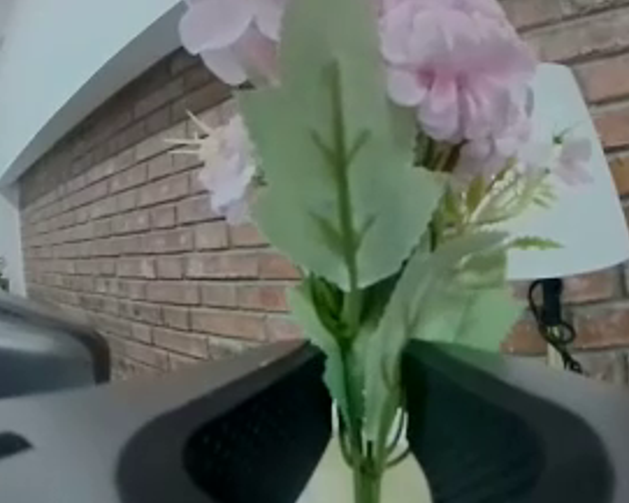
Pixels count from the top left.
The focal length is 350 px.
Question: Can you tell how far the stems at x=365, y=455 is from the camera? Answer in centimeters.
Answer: The camera is 11.6 cm from the stems at x=365, y=455.

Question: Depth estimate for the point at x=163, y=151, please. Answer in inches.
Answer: The camera is 30.8 in from the point at x=163, y=151.

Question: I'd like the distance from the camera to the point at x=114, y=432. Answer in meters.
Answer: Roughly 0.063 m.

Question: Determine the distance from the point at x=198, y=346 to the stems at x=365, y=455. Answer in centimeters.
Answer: Estimated: 74.0 cm.

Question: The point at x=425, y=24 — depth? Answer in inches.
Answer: It's roughly 2.8 in from the lens.

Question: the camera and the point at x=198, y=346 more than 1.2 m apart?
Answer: No

